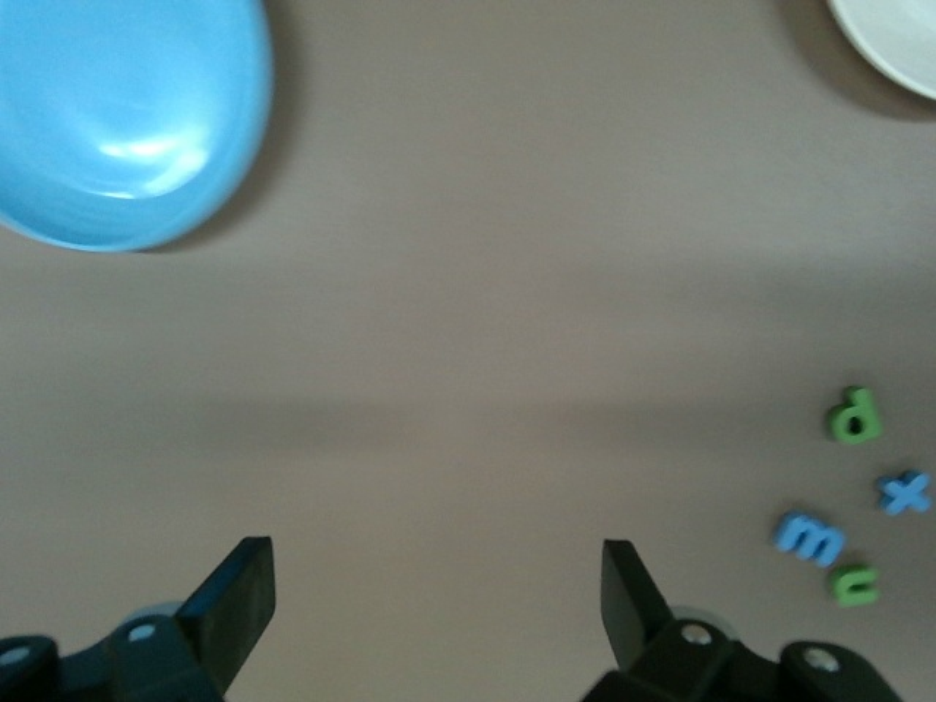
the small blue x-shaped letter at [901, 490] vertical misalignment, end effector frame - 3.4 centimetres down
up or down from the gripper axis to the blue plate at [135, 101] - up
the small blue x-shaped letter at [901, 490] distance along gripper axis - 17.5 centimetres
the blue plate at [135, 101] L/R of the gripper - left
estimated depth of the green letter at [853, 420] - 33.9 centimetres
